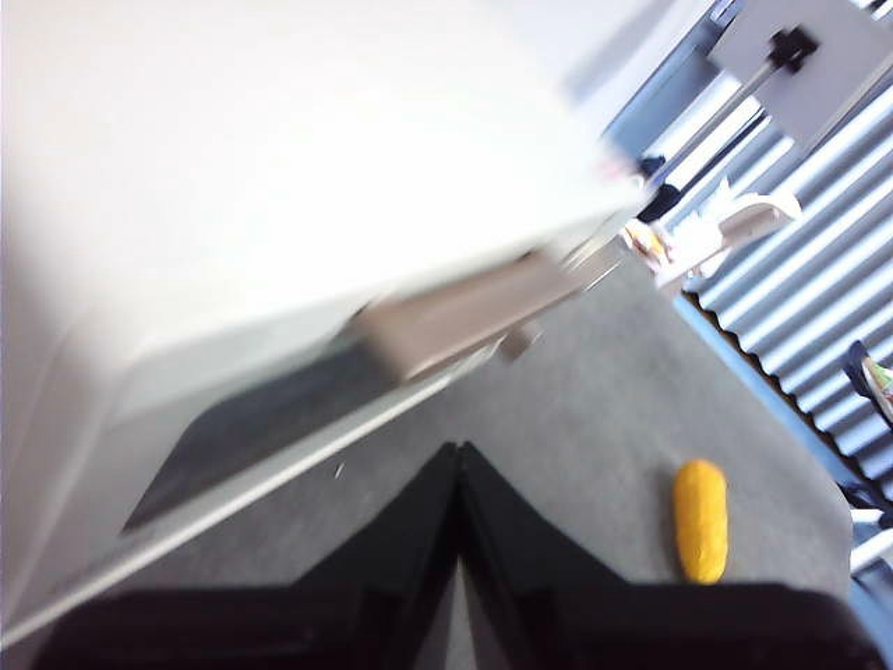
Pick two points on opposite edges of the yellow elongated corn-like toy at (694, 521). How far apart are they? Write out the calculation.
True size ≈ 4.2 cm
Opposite edges: (675, 522), (725, 520)
Size in the image = √((725 - 675)² + (522 - 520)²) = 50 px
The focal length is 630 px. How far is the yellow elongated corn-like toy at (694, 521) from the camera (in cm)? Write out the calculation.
Distance from the camera = focal length × true size / size in the image = 630 × 4.2 / 50 = 52.9 cm
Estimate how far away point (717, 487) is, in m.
0.57
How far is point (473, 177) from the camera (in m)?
0.28
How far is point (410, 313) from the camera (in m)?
0.22
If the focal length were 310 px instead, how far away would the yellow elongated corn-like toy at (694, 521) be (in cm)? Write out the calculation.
Distance from the camera = focal length × true size / size in the image = 310 × 4.2 / 50 = 26.0 cm
